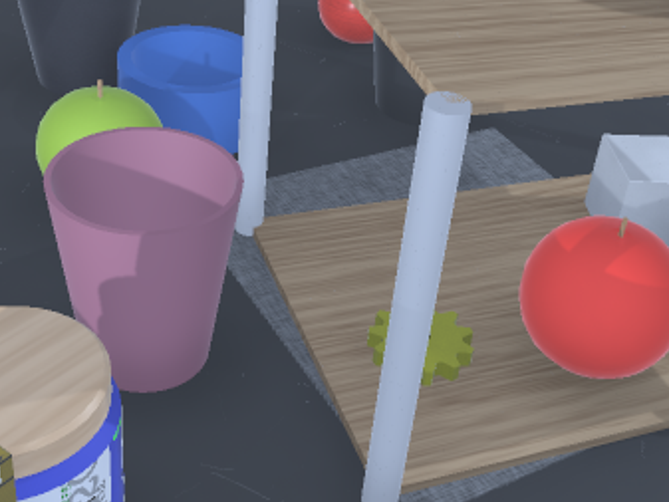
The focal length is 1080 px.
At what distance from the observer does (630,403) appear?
1.759 ft

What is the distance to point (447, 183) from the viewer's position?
1.219 feet

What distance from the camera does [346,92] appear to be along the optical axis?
0.778 m

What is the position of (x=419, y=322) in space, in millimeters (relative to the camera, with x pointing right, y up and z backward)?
(32, -27, -410)

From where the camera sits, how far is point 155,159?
0.526m

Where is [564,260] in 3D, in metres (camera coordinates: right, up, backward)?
(0.111, -0.005, -0.513)

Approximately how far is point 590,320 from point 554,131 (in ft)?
0.941

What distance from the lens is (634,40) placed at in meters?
0.415

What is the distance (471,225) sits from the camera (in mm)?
647

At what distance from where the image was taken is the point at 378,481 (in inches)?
18.29

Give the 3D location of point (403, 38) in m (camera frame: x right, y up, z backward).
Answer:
(0.026, 0.079, -0.396)

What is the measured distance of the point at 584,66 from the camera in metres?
0.393

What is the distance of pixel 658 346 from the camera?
512 millimetres
